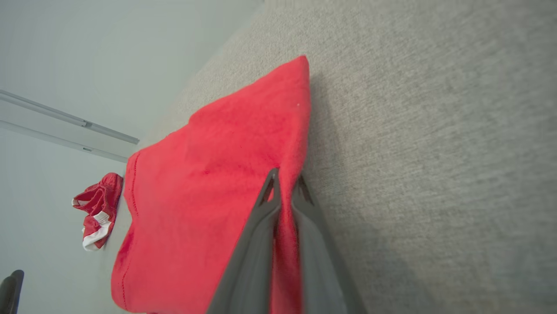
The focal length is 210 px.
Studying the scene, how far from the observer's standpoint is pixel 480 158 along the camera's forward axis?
7.9 centimetres

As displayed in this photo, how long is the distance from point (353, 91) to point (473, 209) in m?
0.081

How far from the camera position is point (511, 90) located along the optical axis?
78 millimetres

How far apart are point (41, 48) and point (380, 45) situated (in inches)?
40.83

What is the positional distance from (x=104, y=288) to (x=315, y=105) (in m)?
0.478

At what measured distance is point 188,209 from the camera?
0.150 metres

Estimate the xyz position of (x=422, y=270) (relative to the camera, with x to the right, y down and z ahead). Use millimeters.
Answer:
(57, 44, 82)

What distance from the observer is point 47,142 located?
2.890 ft

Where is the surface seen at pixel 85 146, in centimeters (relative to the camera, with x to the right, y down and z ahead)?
(-90.5, -4.8, 98.4)

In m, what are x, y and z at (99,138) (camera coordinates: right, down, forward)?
(-0.887, -0.089, 1.045)

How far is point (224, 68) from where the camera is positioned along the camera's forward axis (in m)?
0.287

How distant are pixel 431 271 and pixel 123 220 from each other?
468 mm

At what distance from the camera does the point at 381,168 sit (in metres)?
0.103

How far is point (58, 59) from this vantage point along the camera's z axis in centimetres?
70.4

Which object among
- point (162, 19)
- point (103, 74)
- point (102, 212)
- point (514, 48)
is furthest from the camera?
point (103, 74)

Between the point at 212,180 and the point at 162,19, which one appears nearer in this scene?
the point at 212,180

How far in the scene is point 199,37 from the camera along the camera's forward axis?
0.651 metres

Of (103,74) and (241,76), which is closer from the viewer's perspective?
(241,76)

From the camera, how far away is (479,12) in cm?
9.3

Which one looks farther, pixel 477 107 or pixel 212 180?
pixel 212 180

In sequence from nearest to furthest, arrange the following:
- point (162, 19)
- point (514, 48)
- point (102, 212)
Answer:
1. point (514, 48)
2. point (102, 212)
3. point (162, 19)

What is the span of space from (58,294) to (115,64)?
0.851 m
